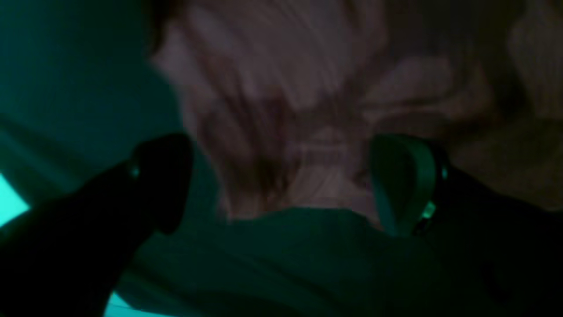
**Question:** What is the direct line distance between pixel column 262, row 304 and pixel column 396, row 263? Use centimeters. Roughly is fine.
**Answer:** approx. 21 centimeters

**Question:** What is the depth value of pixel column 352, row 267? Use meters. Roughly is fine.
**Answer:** approx. 0.23 meters

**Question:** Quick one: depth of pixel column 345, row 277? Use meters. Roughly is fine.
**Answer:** approx. 0.25 meters

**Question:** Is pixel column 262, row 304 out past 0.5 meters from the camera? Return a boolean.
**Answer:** false

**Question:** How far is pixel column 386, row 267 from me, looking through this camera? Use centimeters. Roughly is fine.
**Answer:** approx. 22 centimeters

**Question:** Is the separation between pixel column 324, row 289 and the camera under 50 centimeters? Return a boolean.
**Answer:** true

